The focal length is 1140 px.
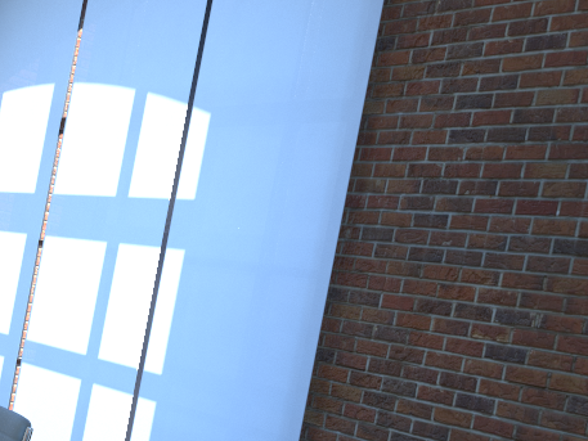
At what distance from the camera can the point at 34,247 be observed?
22.0 feet

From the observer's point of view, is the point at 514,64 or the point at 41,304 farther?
the point at 41,304

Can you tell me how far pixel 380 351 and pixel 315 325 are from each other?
33 centimetres

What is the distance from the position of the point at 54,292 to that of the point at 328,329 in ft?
7.24

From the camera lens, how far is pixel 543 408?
3.94 meters

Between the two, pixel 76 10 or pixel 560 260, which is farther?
pixel 76 10

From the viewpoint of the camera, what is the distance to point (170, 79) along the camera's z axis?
5949mm

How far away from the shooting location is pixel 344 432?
15.1ft

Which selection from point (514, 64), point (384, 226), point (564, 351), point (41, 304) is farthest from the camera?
point (41, 304)

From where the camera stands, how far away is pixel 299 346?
15.7 ft

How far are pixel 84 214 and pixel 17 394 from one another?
1154mm

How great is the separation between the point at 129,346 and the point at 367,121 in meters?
1.76

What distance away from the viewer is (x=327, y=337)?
15.7 feet

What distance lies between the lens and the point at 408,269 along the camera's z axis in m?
4.54

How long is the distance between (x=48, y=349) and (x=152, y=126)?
1420 mm

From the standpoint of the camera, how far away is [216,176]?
5480 millimetres

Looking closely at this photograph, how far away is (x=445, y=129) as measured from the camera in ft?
15.0

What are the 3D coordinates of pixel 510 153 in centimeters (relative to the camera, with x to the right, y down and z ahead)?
(78, -24, 430)

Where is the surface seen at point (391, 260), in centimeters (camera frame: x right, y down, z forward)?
(39, 16, 462)

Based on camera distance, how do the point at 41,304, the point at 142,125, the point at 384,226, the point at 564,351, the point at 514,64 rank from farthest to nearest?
the point at 41,304, the point at 142,125, the point at 384,226, the point at 514,64, the point at 564,351

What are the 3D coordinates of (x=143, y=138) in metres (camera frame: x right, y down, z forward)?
(-0.79, -0.43, 6.03)

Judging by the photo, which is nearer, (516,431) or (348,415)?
(516,431)

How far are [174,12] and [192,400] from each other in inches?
81.6
